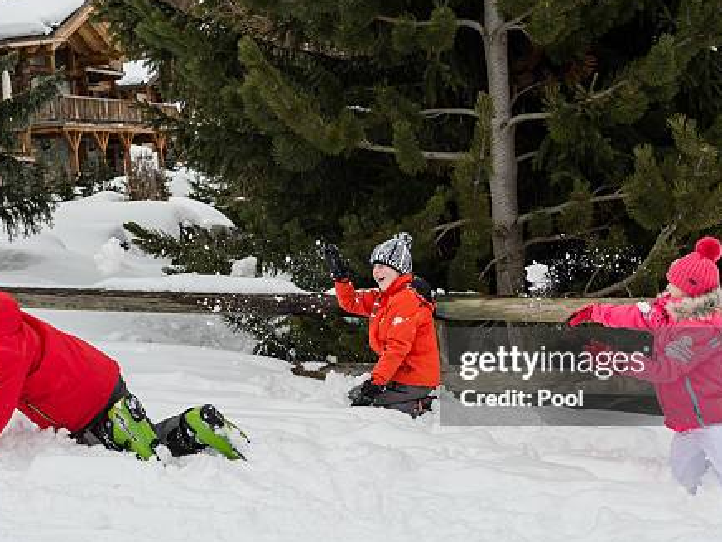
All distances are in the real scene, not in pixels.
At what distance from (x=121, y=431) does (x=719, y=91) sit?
5262mm

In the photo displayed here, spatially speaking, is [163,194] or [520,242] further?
[163,194]

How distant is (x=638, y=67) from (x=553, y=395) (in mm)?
2380

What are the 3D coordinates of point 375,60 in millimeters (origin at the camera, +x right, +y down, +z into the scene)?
(113, -1687, 7525)

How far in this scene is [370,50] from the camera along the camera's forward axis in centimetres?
711

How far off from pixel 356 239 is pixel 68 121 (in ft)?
92.9

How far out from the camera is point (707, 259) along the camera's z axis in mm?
4493

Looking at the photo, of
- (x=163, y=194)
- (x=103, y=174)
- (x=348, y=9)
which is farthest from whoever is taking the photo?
(x=103, y=174)

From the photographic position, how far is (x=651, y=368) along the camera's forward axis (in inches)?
182

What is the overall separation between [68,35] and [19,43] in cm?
189

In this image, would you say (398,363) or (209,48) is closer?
(398,363)

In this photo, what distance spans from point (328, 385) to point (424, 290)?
1.39 m

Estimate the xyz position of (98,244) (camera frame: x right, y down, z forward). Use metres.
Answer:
(-5.38, -0.54, 19.17)

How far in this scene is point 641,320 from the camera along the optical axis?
4750 mm

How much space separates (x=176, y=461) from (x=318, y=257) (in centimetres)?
409

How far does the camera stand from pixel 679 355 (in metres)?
4.45

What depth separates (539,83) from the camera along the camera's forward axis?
743 cm

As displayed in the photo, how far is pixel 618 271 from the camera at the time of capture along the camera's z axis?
7703 mm

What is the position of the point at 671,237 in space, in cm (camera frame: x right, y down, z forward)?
(222, -24, 674)

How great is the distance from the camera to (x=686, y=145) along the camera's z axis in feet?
19.6

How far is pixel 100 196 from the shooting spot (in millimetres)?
24576

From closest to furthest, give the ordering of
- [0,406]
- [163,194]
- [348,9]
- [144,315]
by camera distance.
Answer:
[0,406]
[348,9]
[144,315]
[163,194]

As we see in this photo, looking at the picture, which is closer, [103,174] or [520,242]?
[520,242]
